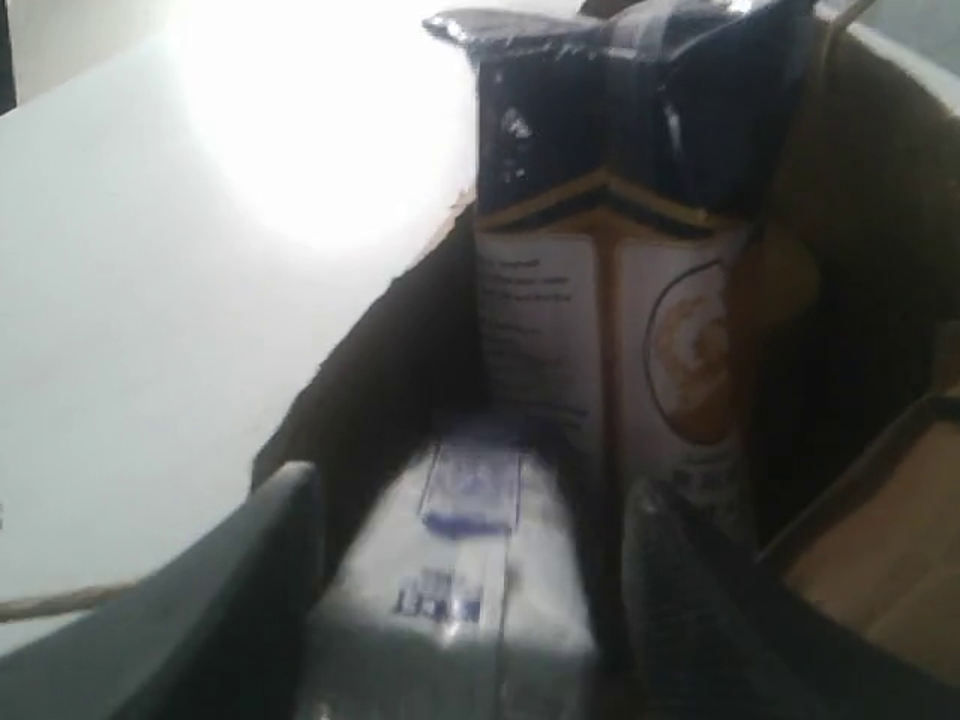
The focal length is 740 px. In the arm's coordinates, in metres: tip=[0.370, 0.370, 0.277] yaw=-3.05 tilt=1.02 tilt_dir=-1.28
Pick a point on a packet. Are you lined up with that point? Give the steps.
Packet: at (615, 225)
Spot straight below the gripper: below the picture
Error right in the picture ≈ 0.028 m
Error up in the picture ≈ 0.069 m
Picture right, in the arm's axes = (cos(yaw), sin(yaw)) = (cos(-3.05), sin(-3.05)) = (-0.996, -0.091)
Picture up, in the arm's axes = (-sin(yaw), cos(yaw)) = (0.091, -0.996)
Move = error right · picture right + error up · picture up = 0.028 · (-0.996, -0.091) + 0.069 · (0.091, -0.996) = (-0.022, -0.071) m
Goal = tip + move = (0.370, 0.370) + (-0.022, -0.071) = (0.348, 0.299) m
Length of the move = √((-0.022)² + (-0.071)²) = 0.074 m
Lined up (within 0.02 m)? 0.074 ≥ 0.02, so no
